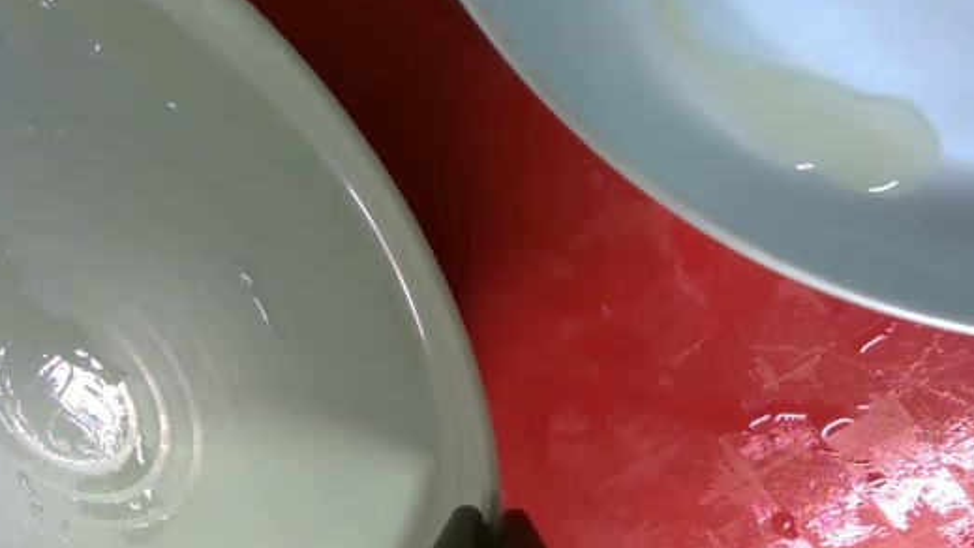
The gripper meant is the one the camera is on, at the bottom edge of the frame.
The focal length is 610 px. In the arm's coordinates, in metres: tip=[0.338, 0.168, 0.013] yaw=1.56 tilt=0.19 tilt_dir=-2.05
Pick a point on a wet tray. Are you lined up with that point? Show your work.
Wet tray: at (740, 411)
Where the gripper would land: (502, 481)
Error right in the picture ~ 0.038 m
Error up in the picture ~ 0.016 m
Picture right, in the arm's axes = (cos(yaw), sin(yaw)) = (cos(1.56), sin(1.56)) = (0.011, 1.000)
Picture up, in the arm's axes = (-sin(yaw), cos(yaw)) = (-1.000, 0.011)
Move = error right * picture right + error up * picture up = 0.038 * (0.011, 1.000) + 0.016 * (-1.000, 0.011) = (-0.016, 0.038) m
Goal = tip + move = (0.338, 0.168) + (-0.016, 0.038) = (0.322, 0.206) m
Length of the move = sqrt((-0.016)**2 + 0.038**2) = 0.041 m
Lined up (within 0.02 m)? 0.041 >= 0.02, so no
